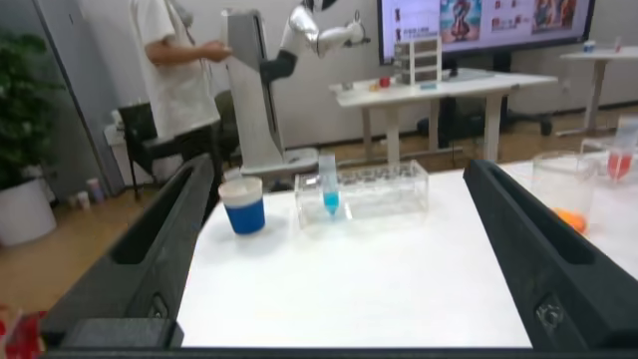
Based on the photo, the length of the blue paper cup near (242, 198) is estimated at 10.3 cm.
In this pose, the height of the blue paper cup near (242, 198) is 8.9 cm.
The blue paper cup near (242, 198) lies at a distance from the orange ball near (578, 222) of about 50.2 cm.
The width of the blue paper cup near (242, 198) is 6.4 cm.
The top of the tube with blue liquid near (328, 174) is 11.9 cm above the table.
